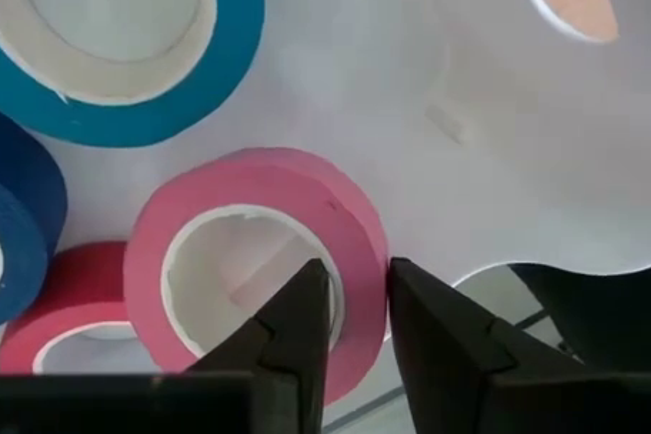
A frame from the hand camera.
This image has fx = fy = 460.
If the gripper's shell got scuffed by the lighter blue roll at 82,30, which side, right or left in the camera's view, would the scuff least likely be on? Answer in JSON.
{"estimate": "right"}

Suppose a coordinate system puts the pink tape roll at 260,267 at a higher x than the lighter blue roll at 82,30. Toward which image side, left or right, does x increase? Answer in JSON.
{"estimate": "right"}

